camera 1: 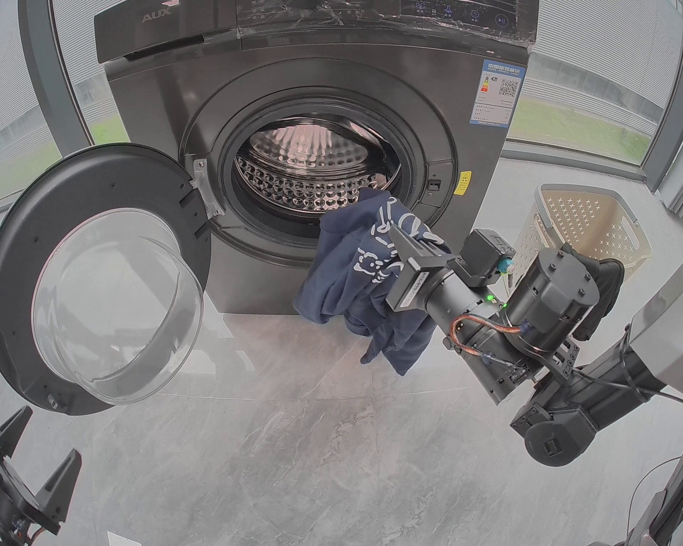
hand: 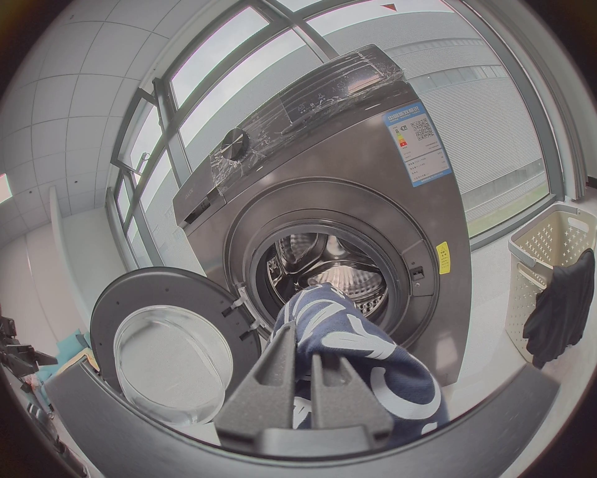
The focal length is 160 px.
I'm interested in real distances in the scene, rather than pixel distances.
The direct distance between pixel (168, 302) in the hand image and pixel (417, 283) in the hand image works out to 50.1 cm.
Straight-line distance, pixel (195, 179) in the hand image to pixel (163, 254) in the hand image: 240.2 cm.
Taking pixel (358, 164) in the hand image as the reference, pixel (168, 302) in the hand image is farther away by 7.2 cm.
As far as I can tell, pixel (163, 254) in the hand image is 193.0 cm from the camera.
